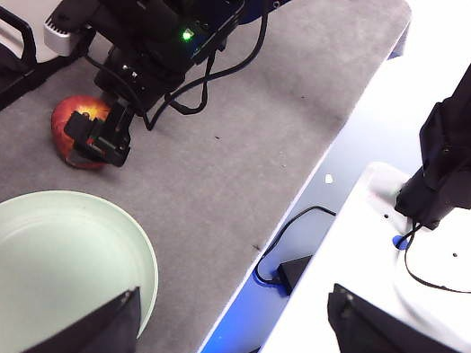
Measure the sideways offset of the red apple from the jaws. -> Left 0.150 metres
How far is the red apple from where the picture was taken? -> Approximately 0.443 metres
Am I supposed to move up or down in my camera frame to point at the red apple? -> Up
